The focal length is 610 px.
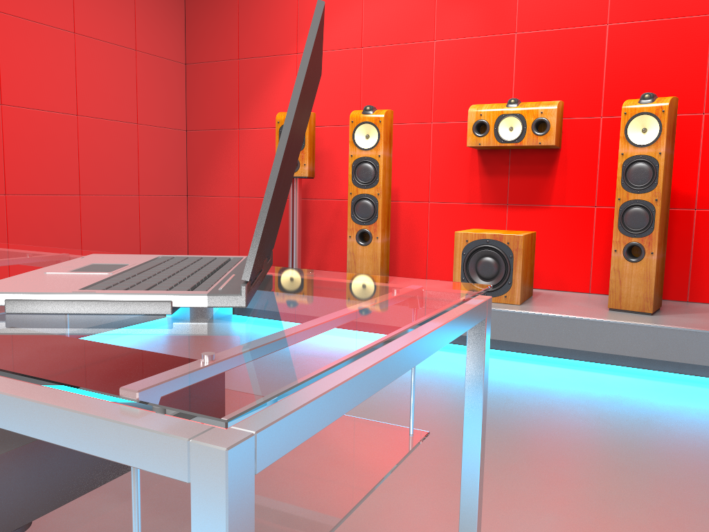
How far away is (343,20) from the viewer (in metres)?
4.08

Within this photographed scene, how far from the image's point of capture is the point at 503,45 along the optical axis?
11.9ft

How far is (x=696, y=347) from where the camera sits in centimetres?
263

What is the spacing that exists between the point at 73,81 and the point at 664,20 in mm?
3444

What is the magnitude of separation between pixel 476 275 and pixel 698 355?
1079mm

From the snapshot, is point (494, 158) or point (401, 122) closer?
point (494, 158)

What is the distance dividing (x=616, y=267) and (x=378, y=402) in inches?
56.8

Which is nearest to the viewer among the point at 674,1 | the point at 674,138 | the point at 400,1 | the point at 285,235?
the point at 674,138

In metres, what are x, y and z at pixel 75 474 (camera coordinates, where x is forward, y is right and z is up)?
(0.61, -0.28, -0.21)

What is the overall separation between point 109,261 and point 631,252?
2789 mm

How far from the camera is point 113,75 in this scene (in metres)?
4.10

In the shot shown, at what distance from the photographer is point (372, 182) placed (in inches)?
138

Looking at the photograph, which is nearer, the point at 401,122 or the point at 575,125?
the point at 575,125

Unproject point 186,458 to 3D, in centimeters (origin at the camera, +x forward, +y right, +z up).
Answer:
(33, -9, -10)

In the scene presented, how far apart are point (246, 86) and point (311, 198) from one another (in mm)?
968

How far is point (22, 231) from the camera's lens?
11.8 ft

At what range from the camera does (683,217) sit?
330 centimetres

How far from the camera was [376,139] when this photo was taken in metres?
3.48

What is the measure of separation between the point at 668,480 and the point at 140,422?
183 cm

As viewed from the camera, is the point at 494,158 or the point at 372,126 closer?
the point at 372,126

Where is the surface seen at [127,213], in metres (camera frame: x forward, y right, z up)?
(4.29, -1.59, 0.37)

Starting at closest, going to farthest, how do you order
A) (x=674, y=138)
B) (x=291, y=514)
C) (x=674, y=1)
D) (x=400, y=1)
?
(x=291, y=514), (x=674, y=138), (x=674, y=1), (x=400, y=1)

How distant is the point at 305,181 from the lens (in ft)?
14.2
